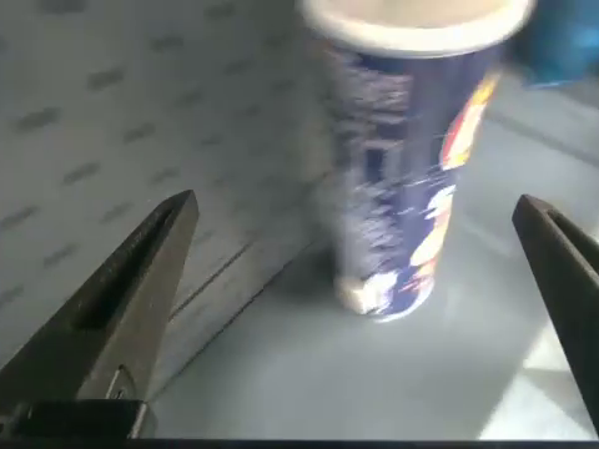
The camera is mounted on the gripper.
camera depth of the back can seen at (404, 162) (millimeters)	152
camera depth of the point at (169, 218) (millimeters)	113
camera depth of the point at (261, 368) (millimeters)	262
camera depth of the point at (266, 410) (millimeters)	247
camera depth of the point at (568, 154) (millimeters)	345
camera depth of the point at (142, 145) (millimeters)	171
